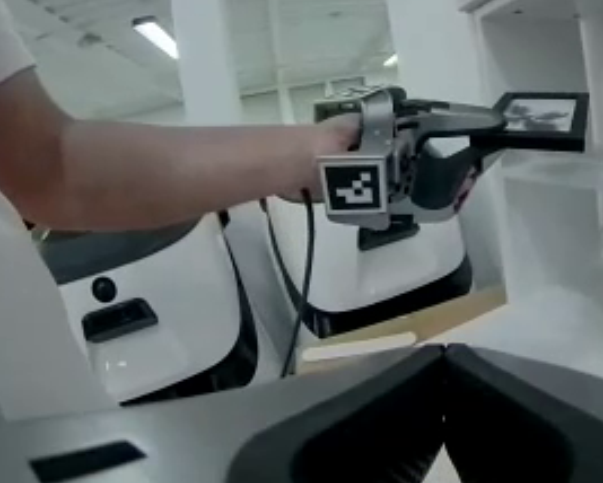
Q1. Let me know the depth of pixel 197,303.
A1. About 82.0 cm

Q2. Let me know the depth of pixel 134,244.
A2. About 76.9 cm

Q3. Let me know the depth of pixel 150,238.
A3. About 78.0 cm

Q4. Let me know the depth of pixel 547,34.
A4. About 36.9 cm

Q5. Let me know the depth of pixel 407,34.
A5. About 121.8 cm

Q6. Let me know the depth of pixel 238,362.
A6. About 86.9 cm

